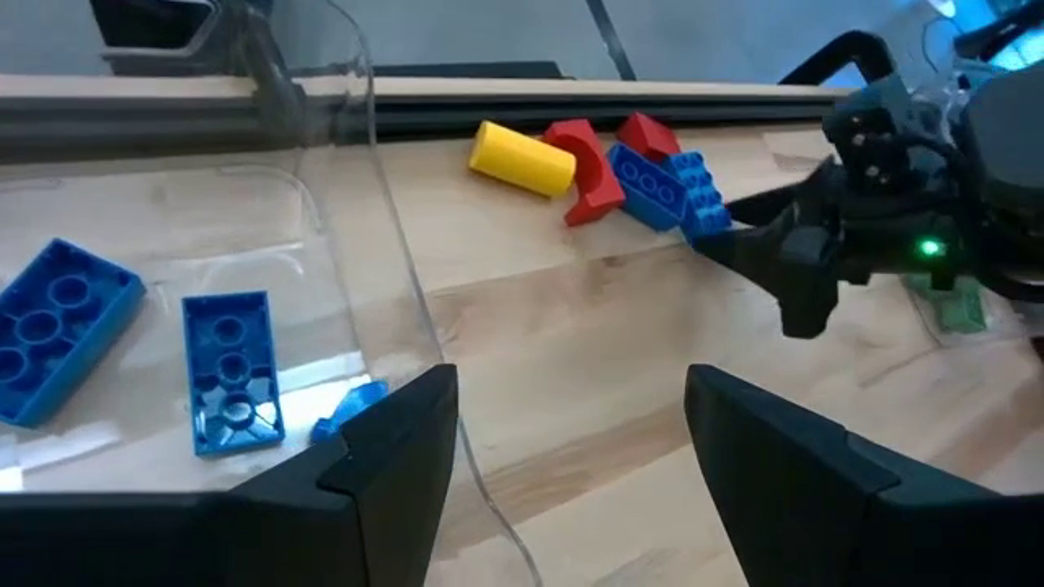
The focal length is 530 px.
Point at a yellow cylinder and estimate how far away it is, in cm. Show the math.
Position in the image: (513, 157)
Opposite edges: (475, 143), (571, 179)
Size in pixels = sqrt((571 - 475)^2 + (179 - 143)^2) = 103 px
Physical size: about 6.3 cm
Depth = focal length * physical size / size in pixels = 530 * 6.3 / 103 = 32.4 cm
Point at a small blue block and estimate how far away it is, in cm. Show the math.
Position in the image: (654, 193)
Opposite edges: (614, 170), (682, 215)
Size in pixels = sqrt((682 - 614)^2 + (215 - 170)^2) = 82 px
Physical size: about 5.9 cm
Depth = focal length * physical size / size in pixels = 530 * 5.9 / 82 = 38.1 cm
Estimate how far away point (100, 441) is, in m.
0.207
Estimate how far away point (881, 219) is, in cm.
28.8
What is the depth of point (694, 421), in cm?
10.2
